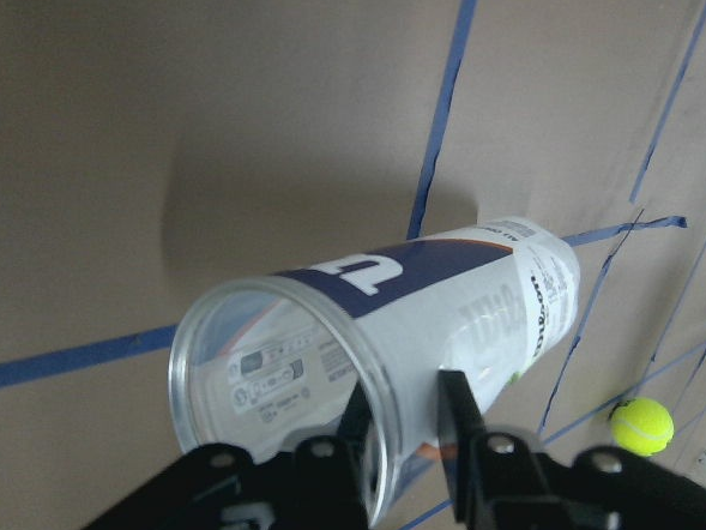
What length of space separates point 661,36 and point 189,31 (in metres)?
0.315

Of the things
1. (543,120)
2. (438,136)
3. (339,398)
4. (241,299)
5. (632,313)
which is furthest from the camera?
(632,313)

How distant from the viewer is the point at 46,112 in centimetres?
16.4

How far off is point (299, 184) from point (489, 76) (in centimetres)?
11.5

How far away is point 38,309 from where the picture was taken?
0.617 feet

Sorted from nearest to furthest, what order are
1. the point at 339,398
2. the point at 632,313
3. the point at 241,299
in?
the point at 241,299 → the point at 339,398 → the point at 632,313

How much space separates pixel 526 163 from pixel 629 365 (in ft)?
1.322

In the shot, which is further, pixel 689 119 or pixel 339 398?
pixel 689 119

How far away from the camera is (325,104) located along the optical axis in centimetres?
22.1

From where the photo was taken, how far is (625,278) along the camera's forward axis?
502 mm

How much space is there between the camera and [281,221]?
0.234 meters

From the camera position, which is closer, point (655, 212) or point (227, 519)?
point (227, 519)

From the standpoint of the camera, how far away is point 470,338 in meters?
0.179

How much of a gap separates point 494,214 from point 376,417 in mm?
215

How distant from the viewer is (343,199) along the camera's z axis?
250 millimetres

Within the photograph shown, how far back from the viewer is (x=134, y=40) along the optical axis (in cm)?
16.9

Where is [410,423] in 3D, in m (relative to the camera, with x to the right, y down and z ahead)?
(0.015, 0.042, 0.146)

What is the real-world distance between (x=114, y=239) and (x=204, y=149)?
0.043m

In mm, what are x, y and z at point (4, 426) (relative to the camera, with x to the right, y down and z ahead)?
(-122, 57, 199)

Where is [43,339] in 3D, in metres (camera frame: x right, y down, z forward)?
(-0.106, 0.026, 0.194)

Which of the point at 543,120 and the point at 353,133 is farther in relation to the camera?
the point at 543,120

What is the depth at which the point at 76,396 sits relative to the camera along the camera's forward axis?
211mm

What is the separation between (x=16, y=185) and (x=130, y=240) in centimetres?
4.0
